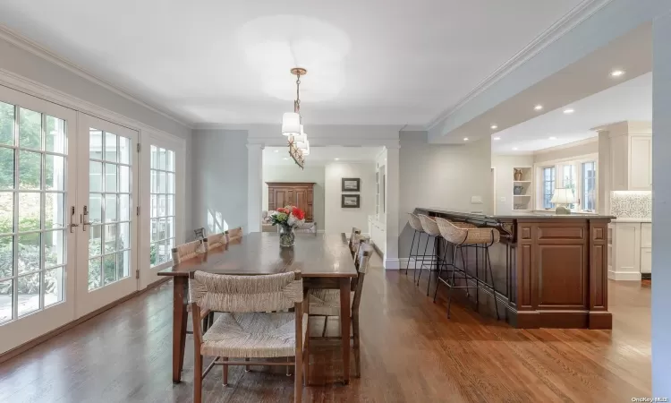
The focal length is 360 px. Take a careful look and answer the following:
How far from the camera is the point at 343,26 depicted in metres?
2.47

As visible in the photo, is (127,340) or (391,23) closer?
(391,23)

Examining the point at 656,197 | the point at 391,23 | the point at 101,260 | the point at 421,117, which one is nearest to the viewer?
the point at 656,197

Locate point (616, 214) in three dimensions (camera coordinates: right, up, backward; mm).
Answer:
(4160, -192, -5285)

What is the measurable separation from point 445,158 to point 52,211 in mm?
5166

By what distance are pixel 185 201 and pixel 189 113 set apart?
1.41 meters

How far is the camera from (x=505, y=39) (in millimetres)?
2674

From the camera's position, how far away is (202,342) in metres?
1.83

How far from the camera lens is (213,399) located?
206 centimetres

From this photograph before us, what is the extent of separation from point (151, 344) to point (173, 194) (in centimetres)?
294

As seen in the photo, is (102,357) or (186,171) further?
(186,171)

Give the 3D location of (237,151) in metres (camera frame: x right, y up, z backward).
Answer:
(-1.61, 0.82, -5.89)

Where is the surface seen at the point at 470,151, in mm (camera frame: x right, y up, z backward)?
(2225, 820, -5906)

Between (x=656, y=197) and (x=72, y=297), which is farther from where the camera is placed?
(x=72, y=297)

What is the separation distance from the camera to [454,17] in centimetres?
235

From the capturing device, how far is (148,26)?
2.51 metres

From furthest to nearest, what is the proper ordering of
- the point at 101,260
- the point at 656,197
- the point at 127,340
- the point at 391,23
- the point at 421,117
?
the point at 421,117 > the point at 101,260 > the point at 127,340 > the point at 391,23 > the point at 656,197

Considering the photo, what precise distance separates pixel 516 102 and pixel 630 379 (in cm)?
236

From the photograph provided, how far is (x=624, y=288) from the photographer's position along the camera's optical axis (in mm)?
4641

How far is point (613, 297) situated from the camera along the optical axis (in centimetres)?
421

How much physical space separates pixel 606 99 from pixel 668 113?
3.05m

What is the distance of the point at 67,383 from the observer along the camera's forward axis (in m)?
2.23

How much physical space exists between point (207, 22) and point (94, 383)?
8.04ft
